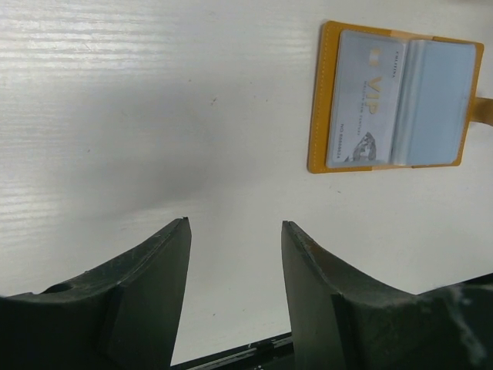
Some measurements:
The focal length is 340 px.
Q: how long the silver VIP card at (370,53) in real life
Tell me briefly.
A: It measures roughly 92 millimeters.
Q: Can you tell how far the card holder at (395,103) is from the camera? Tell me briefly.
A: 252 millimeters.
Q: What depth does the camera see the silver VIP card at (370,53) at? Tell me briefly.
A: The depth is 233 millimeters.
